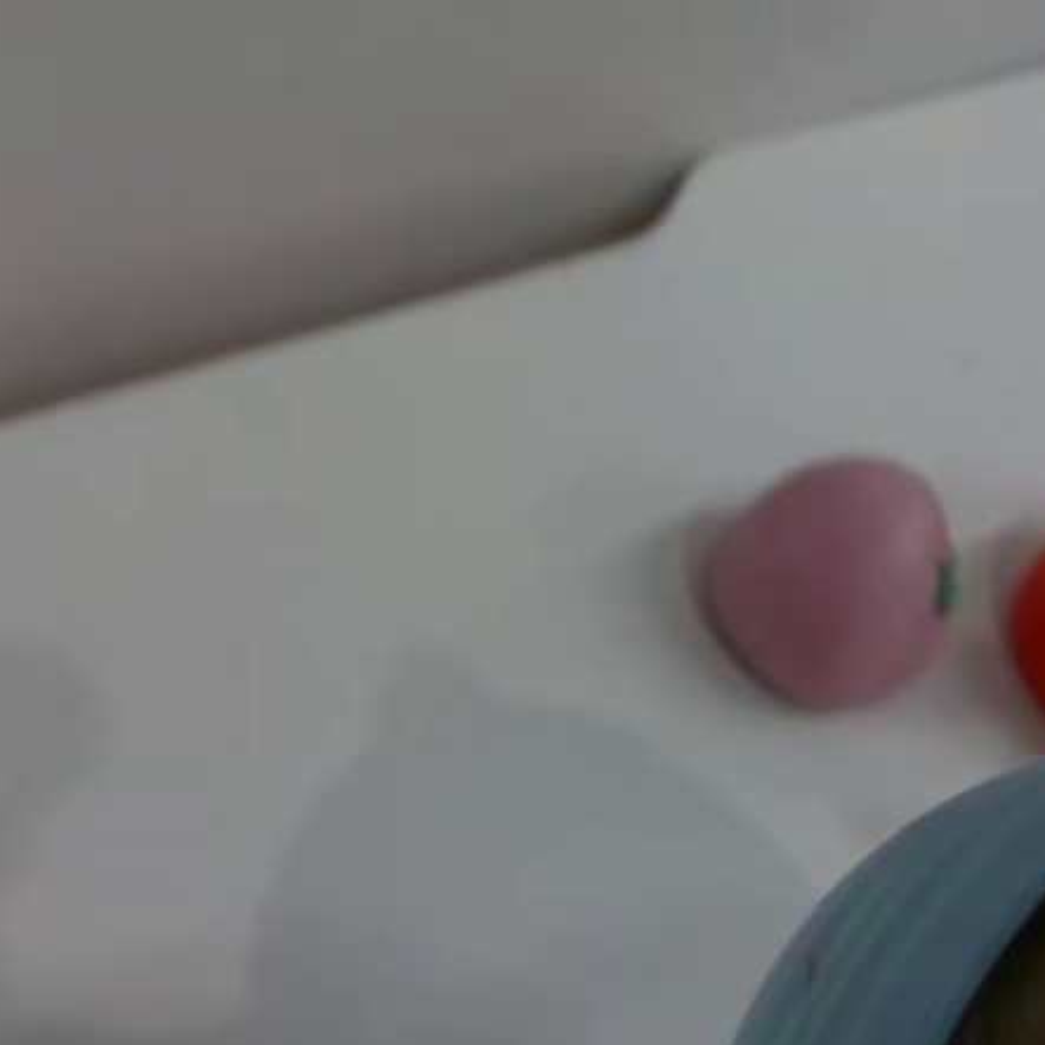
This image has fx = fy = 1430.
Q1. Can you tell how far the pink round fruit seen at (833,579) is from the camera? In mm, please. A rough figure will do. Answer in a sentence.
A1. The pink round fruit seen at (833,579) sits 367 mm from the camera.

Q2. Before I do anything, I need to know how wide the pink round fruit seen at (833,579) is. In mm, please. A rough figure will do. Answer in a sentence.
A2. Edge to edge, the pink round fruit seen at (833,579) spans 65 mm.

